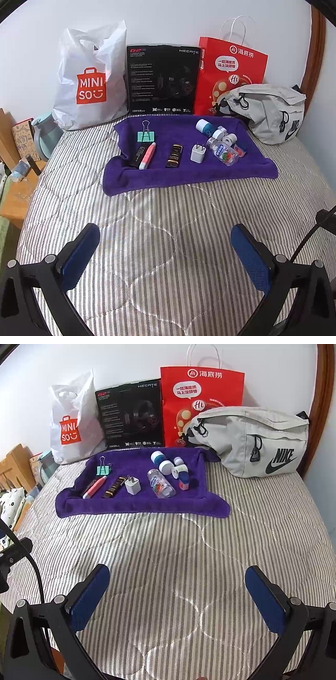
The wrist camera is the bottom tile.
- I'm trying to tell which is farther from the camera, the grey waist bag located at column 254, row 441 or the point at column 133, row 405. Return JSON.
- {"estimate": "point at column 133, row 405"}
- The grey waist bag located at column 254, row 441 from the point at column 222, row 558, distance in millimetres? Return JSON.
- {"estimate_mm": 269}
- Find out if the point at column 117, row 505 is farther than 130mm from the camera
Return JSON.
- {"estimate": true}
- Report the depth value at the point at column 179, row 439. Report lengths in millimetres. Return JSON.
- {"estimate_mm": 454}
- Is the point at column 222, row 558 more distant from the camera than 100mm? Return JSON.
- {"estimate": true}
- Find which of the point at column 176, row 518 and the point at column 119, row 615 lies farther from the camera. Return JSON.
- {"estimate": "point at column 176, row 518"}
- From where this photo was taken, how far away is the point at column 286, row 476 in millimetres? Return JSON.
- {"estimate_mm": 386}
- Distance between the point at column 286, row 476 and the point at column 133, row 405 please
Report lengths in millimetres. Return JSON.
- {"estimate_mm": 522}
